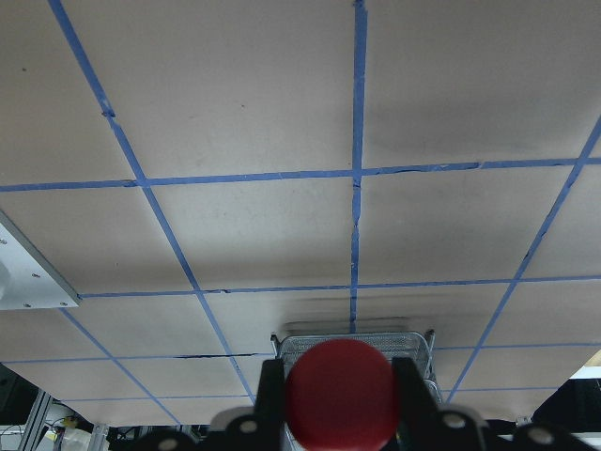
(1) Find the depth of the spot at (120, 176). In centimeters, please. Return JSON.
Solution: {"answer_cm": 48.5}
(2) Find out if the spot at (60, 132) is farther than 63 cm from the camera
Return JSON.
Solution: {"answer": false}
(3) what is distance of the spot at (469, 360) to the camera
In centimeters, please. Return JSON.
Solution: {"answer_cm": 87.8}
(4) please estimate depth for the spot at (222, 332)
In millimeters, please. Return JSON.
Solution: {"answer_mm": 784}
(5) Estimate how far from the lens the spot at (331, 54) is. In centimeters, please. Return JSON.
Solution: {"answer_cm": 37.4}
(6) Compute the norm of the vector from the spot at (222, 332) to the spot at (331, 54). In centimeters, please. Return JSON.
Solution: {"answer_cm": 55.7}
